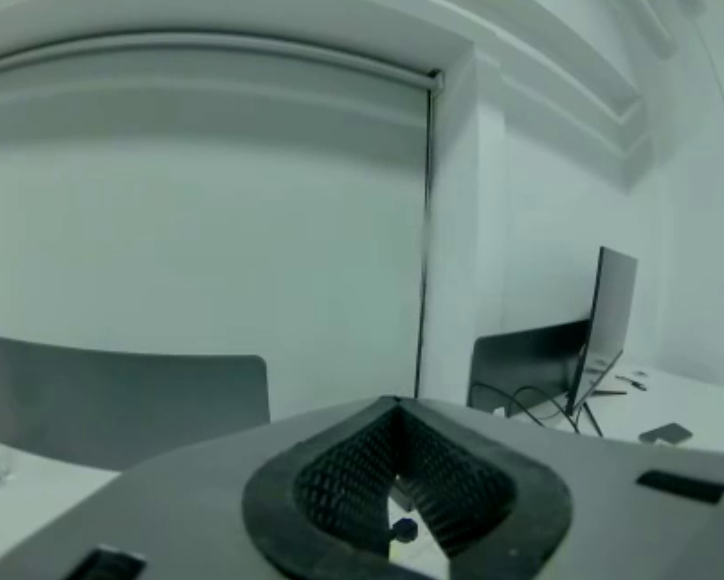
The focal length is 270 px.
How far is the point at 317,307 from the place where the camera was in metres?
0.73

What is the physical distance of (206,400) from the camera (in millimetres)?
419

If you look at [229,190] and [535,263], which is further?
[535,263]

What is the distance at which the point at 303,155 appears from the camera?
2.201ft

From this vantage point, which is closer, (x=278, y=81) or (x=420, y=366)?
(x=278, y=81)

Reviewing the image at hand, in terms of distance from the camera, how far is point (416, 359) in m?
0.84

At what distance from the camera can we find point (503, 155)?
59.5cm

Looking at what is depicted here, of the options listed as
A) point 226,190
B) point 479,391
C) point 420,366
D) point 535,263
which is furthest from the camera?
point 420,366

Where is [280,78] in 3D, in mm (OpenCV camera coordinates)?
(-245, -578, 619)

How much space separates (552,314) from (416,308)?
1.504ft

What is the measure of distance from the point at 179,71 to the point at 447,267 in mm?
926

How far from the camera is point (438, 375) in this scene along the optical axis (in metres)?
0.76

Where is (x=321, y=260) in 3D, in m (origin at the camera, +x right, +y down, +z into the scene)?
(-0.109, -0.079, 0.720)

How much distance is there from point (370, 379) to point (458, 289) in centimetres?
37.4

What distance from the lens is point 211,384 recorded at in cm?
41.9

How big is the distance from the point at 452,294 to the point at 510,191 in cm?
33.7

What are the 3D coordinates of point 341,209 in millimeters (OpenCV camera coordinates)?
(-59, -217, 717)

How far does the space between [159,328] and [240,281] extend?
0.25m

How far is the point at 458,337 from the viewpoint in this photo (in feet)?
2.19

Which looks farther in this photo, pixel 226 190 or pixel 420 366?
pixel 420 366

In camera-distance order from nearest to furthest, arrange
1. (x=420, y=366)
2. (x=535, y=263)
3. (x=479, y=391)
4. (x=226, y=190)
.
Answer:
(x=479, y=391)
(x=226, y=190)
(x=535, y=263)
(x=420, y=366)

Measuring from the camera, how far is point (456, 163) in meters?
0.66

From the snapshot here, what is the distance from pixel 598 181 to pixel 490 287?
0.77 metres
